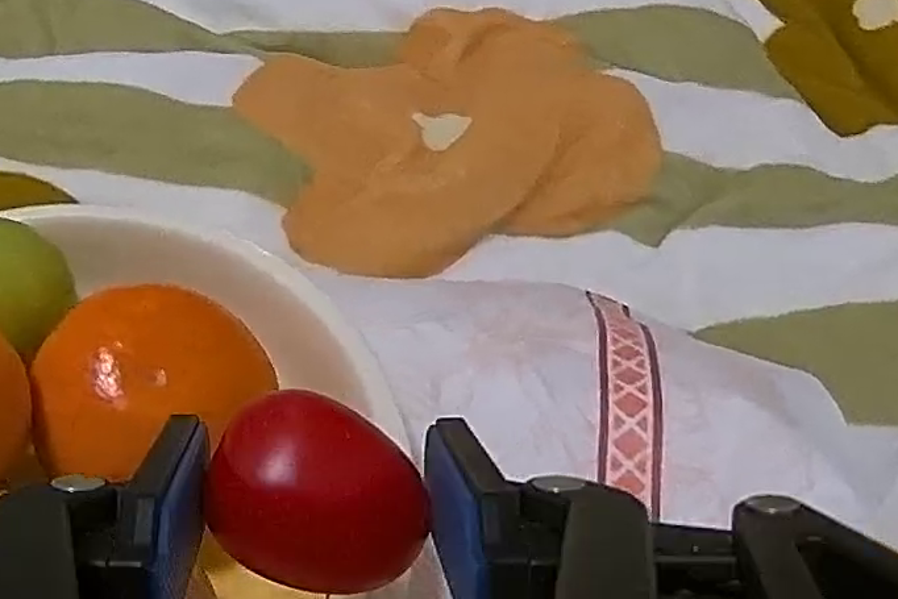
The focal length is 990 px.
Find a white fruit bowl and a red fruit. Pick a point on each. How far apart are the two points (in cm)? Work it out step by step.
White fruit bowl: at (291, 316), depth ≈ 26.1 cm
Red fruit: at (312, 500), depth ≈ 12.7 cm
Offset across the image ≈ 1.1 cm
Depth offset = 26.1 - 12.7 = 13.4 cm
Straight-line distance = √(offset across the image² + depth offset²) = √(1.1² + 13.4²) = 13.4 cm
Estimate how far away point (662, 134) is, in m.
0.598
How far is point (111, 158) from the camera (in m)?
0.639
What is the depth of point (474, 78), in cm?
66.2
